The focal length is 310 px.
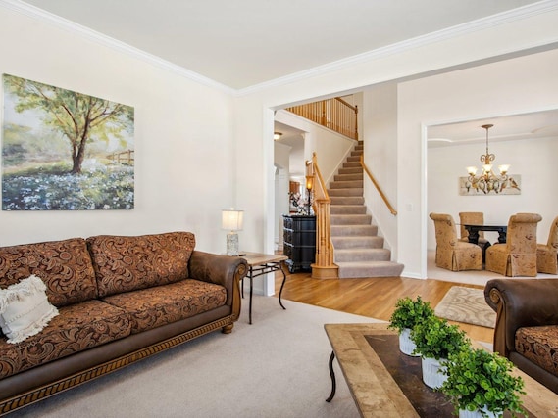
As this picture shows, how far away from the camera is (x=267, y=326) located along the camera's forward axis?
3.02m

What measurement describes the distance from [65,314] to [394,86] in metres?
5.91

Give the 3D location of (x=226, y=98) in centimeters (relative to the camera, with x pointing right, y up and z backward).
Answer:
(-73, 151, -424)

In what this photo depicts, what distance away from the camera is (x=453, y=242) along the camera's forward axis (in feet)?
18.4

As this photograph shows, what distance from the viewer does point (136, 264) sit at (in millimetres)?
2699

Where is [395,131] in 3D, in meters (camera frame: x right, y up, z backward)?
(2.09, 1.38, -5.56)

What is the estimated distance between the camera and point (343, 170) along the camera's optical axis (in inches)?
325

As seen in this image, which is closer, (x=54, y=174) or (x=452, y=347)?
(x=452, y=347)

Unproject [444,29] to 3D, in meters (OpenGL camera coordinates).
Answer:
(1.47, 1.59, -2.75)

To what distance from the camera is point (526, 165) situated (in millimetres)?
7077

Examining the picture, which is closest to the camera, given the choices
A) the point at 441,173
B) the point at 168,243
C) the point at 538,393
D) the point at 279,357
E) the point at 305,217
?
the point at 538,393

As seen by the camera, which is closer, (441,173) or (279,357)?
(279,357)

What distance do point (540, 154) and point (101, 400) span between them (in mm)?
8922

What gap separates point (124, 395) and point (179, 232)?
63.6 inches

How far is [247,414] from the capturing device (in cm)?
176

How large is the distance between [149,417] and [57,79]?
2711 millimetres

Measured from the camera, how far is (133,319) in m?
2.15

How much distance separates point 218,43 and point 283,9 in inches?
33.1

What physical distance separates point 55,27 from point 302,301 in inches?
146

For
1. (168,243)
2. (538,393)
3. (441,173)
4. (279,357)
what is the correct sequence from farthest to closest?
(441,173) > (168,243) > (279,357) > (538,393)

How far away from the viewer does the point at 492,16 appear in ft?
8.32

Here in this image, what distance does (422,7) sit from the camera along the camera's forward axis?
2463 millimetres

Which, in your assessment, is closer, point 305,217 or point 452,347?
point 452,347
